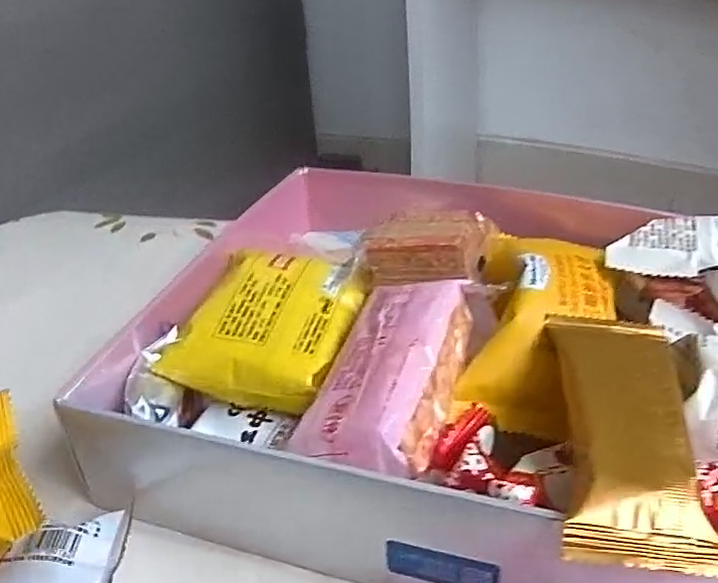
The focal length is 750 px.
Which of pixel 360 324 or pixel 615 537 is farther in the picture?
pixel 360 324

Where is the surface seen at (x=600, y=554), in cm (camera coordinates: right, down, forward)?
(5.6, 5.7, 15.7)

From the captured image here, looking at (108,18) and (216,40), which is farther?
(216,40)

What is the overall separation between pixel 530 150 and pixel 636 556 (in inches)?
43.30

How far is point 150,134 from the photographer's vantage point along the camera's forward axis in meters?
0.77

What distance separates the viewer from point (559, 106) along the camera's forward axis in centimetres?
115.3

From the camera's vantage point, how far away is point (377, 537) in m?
0.19

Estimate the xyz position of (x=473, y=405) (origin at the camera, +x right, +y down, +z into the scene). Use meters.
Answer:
(0.036, 0.035, 0.231)

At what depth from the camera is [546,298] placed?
25.1 cm

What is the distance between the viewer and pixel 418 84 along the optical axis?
0.79 m

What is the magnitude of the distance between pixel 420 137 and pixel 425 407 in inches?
25.06

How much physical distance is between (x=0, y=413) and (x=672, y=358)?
0.21 m

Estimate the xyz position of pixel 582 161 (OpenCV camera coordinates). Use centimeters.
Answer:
(36.2, -21.8, 117.5)

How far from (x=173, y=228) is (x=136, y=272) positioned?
1.98 inches

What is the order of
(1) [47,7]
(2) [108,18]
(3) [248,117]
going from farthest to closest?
1. (3) [248,117]
2. (2) [108,18]
3. (1) [47,7]

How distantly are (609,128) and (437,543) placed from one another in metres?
1.08

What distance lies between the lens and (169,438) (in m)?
0.20

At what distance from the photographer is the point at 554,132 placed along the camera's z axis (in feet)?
3.87

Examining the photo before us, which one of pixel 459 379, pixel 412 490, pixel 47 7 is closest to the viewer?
pixel 412 490

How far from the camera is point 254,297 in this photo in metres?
0.27

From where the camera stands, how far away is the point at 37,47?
0.58 m
